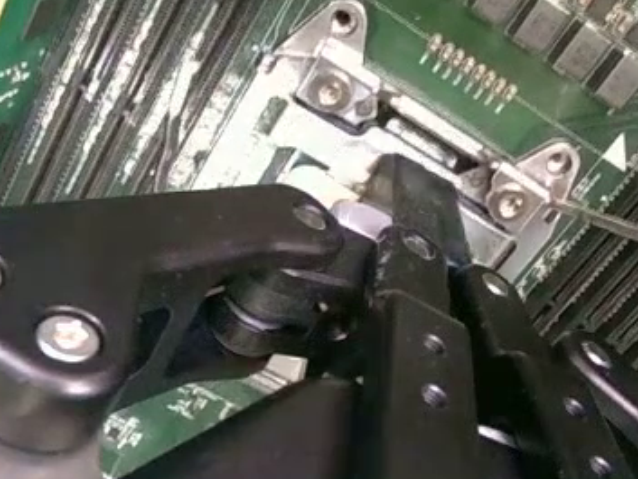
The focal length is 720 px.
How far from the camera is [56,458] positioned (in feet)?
0.236

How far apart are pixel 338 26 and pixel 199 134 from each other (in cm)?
3.9

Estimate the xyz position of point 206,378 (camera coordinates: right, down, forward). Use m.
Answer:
(-0.017, 0.021, 0.112)

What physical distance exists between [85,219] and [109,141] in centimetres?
7.7

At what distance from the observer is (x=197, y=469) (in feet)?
0.232

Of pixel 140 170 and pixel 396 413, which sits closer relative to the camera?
pixel 396 413

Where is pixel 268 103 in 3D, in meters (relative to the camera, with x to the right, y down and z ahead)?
(-0.011, -0.029, 0.156)

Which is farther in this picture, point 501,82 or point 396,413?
point 501,82

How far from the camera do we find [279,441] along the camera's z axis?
78 mm

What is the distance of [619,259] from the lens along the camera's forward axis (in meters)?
0.165

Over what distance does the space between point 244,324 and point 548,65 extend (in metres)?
0.086

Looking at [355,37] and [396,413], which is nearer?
[396,413]

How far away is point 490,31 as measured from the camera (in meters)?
0.147

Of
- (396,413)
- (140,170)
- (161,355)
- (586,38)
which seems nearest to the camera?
(396,413)

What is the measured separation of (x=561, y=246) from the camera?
0.166m

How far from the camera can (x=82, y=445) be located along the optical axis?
0.074 meters

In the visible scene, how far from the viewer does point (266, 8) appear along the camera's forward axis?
0.487 ft

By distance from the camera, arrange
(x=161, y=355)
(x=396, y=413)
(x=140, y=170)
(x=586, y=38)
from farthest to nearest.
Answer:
(x=140, y=170) → (x=586, y=38) → (x=161, y=355) → (x=396, y=413)

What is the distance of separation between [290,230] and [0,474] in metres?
0.055

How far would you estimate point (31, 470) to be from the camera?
2.74 inches

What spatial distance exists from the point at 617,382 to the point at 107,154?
4.59 inches

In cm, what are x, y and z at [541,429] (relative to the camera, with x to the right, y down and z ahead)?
(2.8, 2.4, 9.0)
